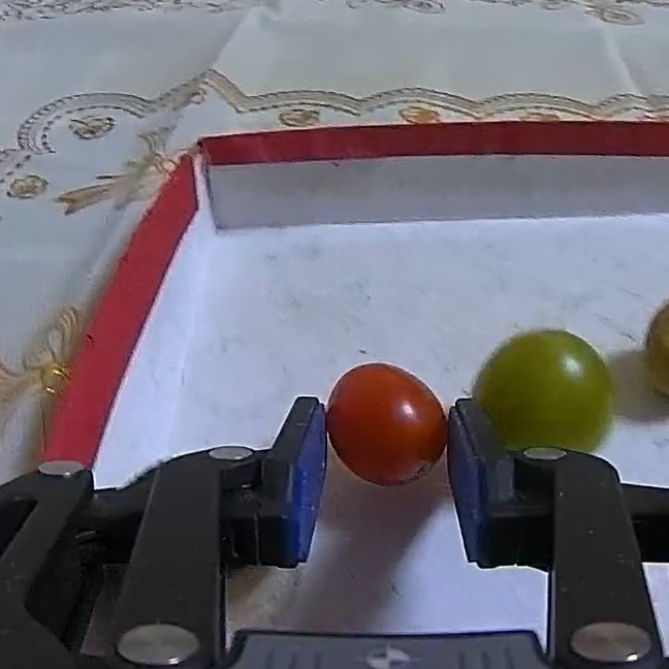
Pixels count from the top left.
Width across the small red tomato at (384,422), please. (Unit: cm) approximately 2.4 cm
